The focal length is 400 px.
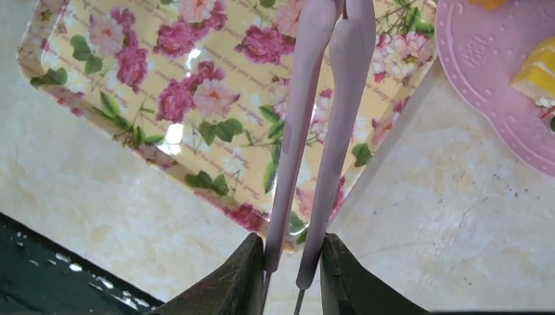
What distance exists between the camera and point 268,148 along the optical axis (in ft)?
1.059

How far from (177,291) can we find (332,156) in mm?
268

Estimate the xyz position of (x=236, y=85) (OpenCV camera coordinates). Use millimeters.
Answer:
(-32, -56, 325)

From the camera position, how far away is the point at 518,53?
275mm

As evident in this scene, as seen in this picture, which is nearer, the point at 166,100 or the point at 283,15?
the point at 283,15

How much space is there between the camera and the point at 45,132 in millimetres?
375

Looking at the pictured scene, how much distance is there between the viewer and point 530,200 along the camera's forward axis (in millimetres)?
282

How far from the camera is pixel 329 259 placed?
0.368 ft

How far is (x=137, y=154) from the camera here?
33.5cm

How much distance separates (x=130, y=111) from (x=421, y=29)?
0.242 meters

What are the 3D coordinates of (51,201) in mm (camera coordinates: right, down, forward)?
(-206, 40, 378)

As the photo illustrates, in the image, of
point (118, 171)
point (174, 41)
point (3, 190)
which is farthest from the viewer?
point (3, 190)

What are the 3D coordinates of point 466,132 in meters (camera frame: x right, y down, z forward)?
(0.141, -0.019, 0.291)

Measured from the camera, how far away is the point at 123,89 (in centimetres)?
34.9

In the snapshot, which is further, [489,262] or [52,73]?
[52,73]

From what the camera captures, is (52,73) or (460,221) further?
(52,73)

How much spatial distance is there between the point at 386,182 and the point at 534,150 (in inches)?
4.09

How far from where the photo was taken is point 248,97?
32.3 cm

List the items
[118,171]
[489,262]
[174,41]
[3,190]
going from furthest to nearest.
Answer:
1. [3,190]
2. [118,171]
3. [174,41]
4. [489,262]

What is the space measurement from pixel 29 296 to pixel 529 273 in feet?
1.443

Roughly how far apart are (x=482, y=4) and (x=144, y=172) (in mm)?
292

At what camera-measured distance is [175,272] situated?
13.88 inches

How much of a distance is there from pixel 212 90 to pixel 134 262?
169mm
